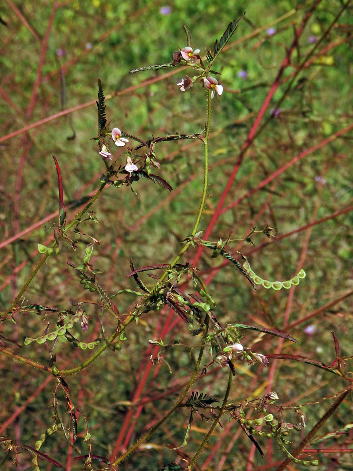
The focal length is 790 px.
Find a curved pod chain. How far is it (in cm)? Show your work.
Location: (273, 283)
Edges: (244, 269), (298, 283)
Size in the image = √((298 - 244)² + (283 - 269)²) = 56 px
Physical size ≈ 2.6 cm
Distance from the camera = focal length × physical size / size in the image = 790 × 2.6 / 56 = 36.7 cm
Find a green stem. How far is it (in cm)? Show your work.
Location: (204, 186)
Edges: (162, 280), (210, 91)
Size in the image = √((210 - 162)² + (280 - 91)²) = 195 px
Physical size ≈ 9.0 cm
Distance from the camera = focal length × physical size / size in the image = 790 × 9.0 / 195 = 36.5 cm
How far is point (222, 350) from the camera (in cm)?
35.8
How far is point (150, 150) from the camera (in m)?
0.37
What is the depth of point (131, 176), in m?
0.37
